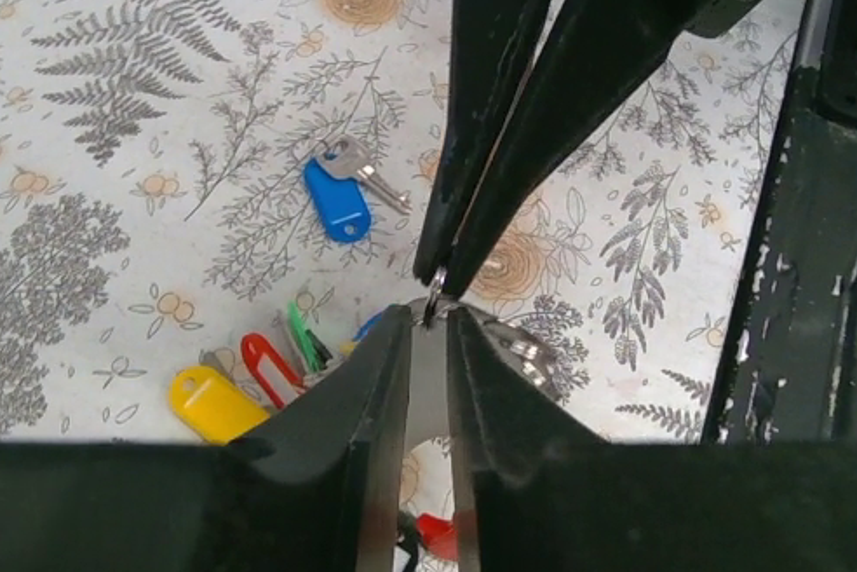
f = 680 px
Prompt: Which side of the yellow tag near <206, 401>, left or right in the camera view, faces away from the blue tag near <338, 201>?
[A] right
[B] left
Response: B

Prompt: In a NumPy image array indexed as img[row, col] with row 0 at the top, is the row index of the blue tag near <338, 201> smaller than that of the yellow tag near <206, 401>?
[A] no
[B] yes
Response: B

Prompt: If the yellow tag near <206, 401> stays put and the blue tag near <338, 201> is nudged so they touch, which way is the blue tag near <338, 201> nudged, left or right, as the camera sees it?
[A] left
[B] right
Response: A

